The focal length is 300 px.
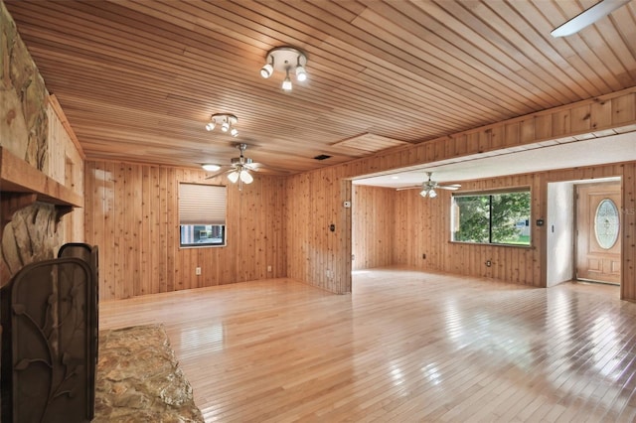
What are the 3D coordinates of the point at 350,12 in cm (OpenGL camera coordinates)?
(17, 108, -161)

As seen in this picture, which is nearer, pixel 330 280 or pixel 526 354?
pixel 526 354

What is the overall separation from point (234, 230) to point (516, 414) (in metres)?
5.69

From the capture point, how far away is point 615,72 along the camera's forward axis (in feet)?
7.45

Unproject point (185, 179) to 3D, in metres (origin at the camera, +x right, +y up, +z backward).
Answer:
(-2.72, 0.66, -6.09)

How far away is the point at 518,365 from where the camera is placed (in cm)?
290

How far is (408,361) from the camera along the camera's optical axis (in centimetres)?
297

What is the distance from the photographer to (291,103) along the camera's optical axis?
9.40 feet

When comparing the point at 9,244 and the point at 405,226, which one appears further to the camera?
the point at 405,226

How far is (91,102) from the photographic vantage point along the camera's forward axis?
2814 mm

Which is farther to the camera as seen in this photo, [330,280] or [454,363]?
[330,280]

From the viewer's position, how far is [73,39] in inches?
72.3

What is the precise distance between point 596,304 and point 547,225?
1825 mm

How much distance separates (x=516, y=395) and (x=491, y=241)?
226 inches

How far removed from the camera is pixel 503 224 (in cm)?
727

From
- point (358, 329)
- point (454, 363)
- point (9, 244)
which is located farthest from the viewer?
point (358, 329)

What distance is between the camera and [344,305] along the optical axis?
4.94m

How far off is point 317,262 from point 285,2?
17.3ft

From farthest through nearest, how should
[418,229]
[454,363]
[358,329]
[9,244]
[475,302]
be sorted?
[418,229] → [475,302] → [358,329] → [454,363] → [9,244]

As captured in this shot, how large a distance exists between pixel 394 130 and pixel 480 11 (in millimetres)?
2067

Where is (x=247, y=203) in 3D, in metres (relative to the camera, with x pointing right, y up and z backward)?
(-1.62, 0.20, -6.88)

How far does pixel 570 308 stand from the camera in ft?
15.7

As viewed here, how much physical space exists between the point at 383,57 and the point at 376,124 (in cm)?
142
